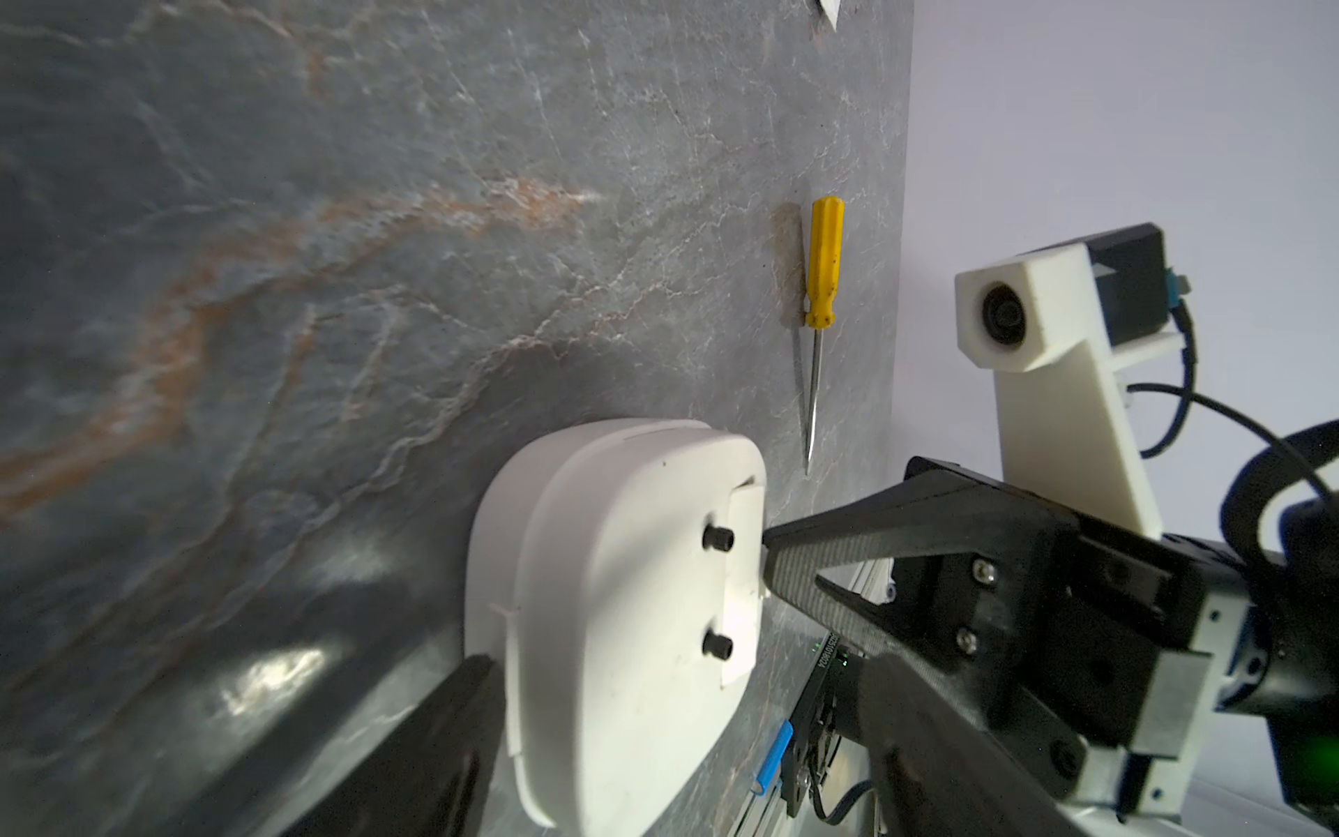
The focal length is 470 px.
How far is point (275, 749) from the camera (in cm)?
8.2
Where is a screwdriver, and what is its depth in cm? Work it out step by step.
Location: (830, 210)
Edges: (808, 473), (829, 197)
Size in pixels = sqrt((829 - 808)^2 + (473 - 197)^2) = 277 px
Real size ≈ 15.8 cm
Distance from the camera = focal length * real size / size in pixels = 470 * 15.8 / 277 = 26.8 cm
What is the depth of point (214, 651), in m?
0.075
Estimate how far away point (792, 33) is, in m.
0.235
